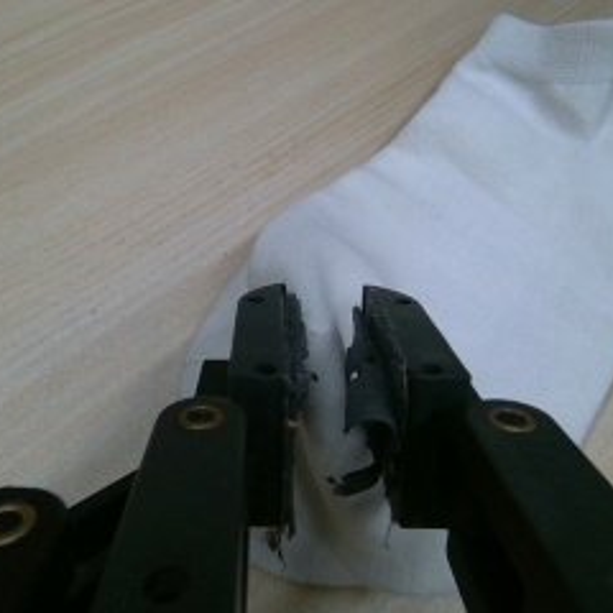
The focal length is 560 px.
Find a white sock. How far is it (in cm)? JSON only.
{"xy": [527, 213], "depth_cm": 15.2}
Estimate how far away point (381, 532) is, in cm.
9.1
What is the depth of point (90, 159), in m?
0.145
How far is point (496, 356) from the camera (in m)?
0.121
